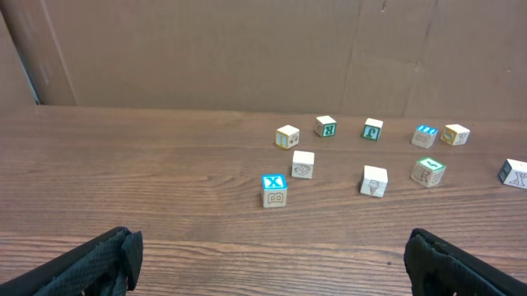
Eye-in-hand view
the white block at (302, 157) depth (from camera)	39.8 centimetres
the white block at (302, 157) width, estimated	3.1 centimetres
